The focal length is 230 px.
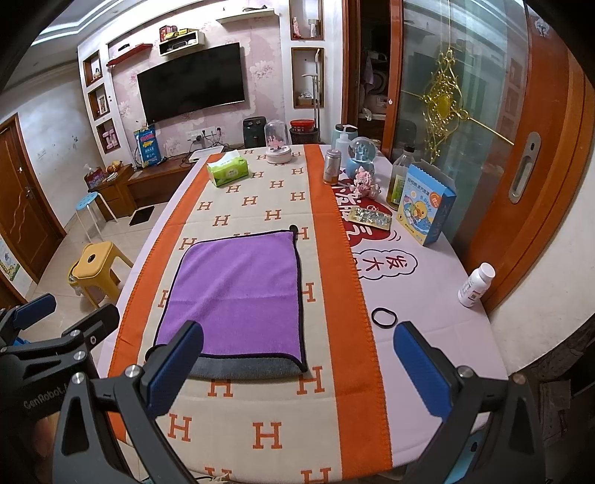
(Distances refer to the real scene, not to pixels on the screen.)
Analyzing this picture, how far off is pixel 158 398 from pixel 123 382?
0.015 metres

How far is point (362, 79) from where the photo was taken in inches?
48.77

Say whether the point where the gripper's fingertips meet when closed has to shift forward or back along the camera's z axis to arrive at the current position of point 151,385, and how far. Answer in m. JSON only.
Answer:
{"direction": "back", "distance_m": 0.069}

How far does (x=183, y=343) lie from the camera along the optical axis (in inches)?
3.50

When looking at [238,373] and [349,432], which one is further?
[238,373]

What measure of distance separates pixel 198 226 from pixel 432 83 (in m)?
0.871

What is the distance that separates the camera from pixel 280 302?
1.401 ft

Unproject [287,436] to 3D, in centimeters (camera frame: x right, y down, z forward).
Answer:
(-1.7, 27.3, 26.3)

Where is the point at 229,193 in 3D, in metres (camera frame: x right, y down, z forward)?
(-0.230, -0.206, 0.713)

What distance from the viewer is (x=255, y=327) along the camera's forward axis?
1.288ft

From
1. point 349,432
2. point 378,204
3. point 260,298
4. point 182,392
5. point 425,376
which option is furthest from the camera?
point 378,204

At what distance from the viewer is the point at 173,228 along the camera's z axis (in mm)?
604

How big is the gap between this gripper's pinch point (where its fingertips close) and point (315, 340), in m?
0.272

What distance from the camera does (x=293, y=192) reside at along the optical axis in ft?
2.289

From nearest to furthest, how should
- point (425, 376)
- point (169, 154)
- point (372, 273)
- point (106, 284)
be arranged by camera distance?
point (425, 376), point (372, 273), point (106, 284), point (169, 154)

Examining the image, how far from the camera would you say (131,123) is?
165.7cm

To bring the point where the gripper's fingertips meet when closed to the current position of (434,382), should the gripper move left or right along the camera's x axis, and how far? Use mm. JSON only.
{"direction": "right", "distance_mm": 52}

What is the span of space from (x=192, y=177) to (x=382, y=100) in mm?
1543

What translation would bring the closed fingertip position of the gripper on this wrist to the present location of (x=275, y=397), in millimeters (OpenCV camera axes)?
(-38, 187, 180)

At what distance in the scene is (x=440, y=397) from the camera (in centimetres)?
6.1

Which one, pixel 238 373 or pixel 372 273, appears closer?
pixel 238 373

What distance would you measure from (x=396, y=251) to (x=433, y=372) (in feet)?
1.593

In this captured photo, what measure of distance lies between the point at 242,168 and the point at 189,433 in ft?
2.590

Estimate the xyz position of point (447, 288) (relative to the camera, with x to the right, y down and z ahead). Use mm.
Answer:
(340, 75, 435)

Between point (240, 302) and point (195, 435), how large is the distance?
27.1cm

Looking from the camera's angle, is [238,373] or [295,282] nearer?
[238,373]

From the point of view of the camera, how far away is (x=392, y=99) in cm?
73.3
